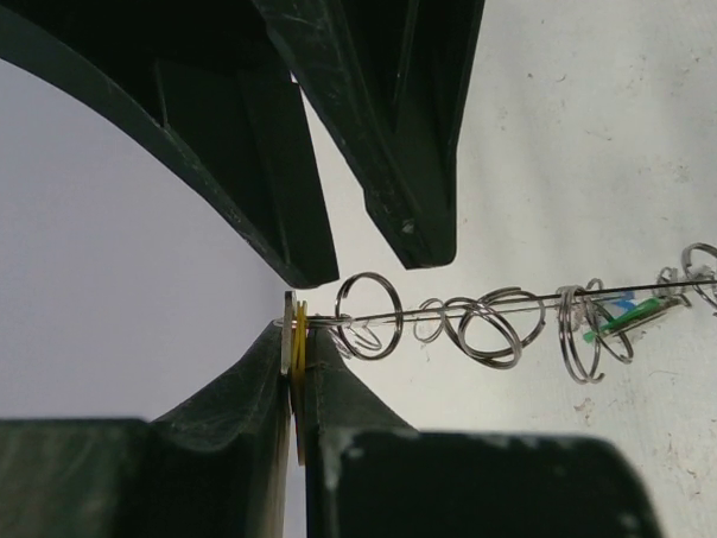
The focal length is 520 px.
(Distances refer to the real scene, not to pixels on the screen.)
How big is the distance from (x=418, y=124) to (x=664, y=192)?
1.036ft

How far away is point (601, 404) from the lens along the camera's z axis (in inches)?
15.34

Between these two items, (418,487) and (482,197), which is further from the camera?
(482,197)

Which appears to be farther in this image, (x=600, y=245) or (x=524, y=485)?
(x=600, y=245)

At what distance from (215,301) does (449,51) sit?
563mm

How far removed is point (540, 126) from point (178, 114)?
36.9cm

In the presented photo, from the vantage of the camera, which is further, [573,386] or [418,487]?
[573,386]

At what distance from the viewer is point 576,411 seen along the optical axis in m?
0.403

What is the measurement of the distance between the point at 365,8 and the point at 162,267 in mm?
552

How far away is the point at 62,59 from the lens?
0.112 m

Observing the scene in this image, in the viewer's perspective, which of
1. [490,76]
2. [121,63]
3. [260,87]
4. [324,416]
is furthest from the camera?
[490,76]

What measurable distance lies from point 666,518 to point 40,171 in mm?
634

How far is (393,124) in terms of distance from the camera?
0.107 metres

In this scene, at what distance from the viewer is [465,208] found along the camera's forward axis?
19.03 inches

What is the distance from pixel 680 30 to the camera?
360 millimetres

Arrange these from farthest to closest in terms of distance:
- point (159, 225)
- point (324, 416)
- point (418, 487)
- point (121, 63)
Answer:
1. point (159, 225)
2. point (121, 63)
3. point (324, 416)
4. point (418, 487)

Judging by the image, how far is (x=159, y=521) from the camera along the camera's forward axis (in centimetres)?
4.0

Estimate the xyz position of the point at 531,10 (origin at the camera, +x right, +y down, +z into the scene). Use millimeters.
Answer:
(144, -216, 440)

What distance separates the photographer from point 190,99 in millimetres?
130

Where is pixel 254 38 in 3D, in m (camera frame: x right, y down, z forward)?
(-0.031, -0.068, 0.150)

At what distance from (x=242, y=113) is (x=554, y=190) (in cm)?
33.7

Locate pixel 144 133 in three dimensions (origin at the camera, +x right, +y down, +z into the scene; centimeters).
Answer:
(-5.4, -3.4, 12.5)

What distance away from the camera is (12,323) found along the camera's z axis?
18.73 inches
